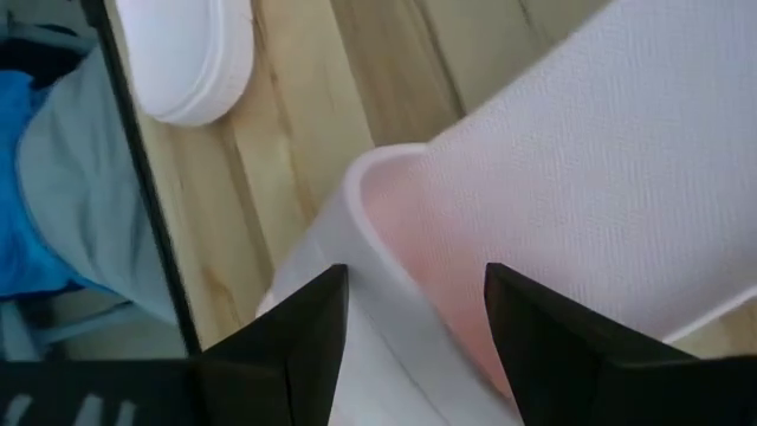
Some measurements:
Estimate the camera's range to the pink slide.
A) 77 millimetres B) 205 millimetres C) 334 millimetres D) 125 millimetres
D

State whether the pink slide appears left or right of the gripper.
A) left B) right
B

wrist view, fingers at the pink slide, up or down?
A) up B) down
A

